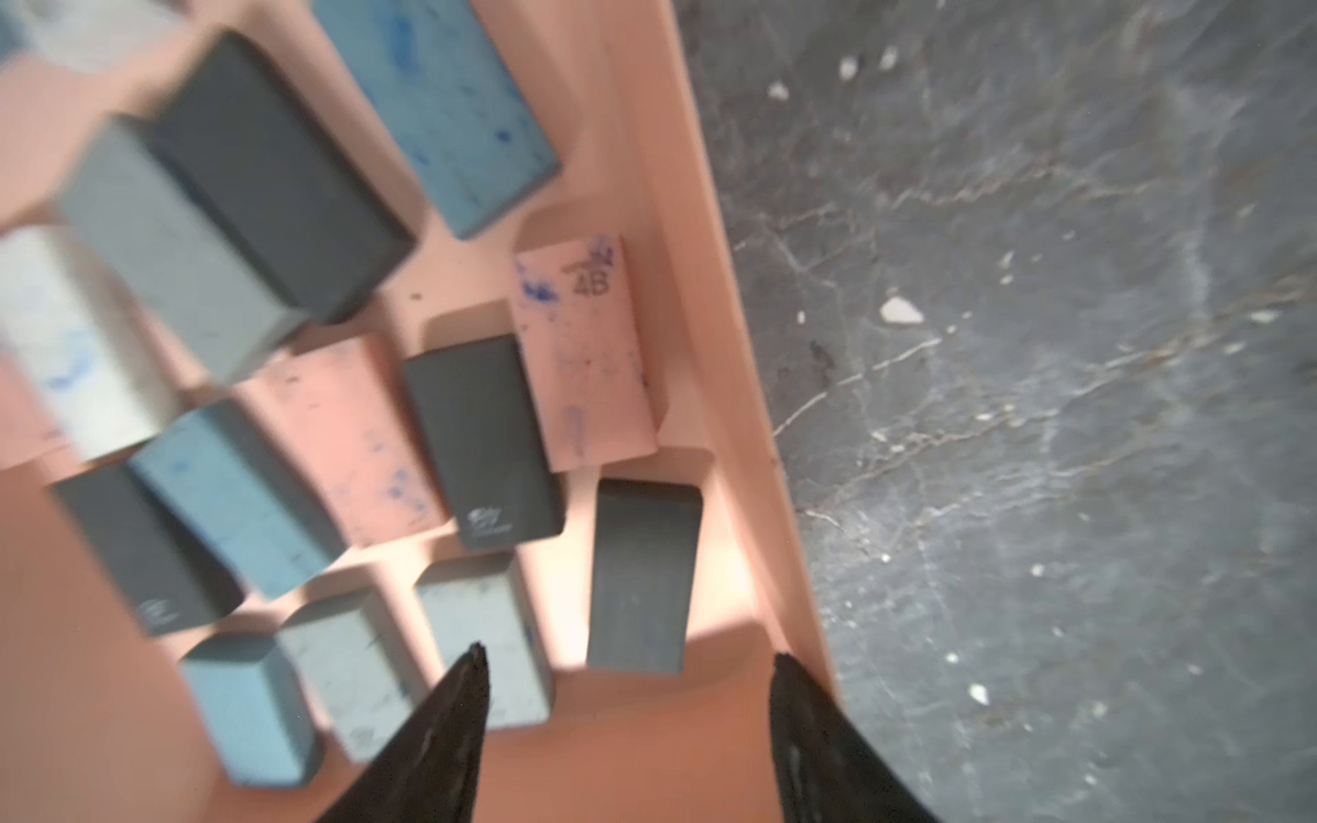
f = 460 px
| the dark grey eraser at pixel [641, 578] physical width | 2.6 cm |
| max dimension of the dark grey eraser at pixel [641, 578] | 5.0 cm |
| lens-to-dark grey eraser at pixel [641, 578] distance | 11.7 cm |
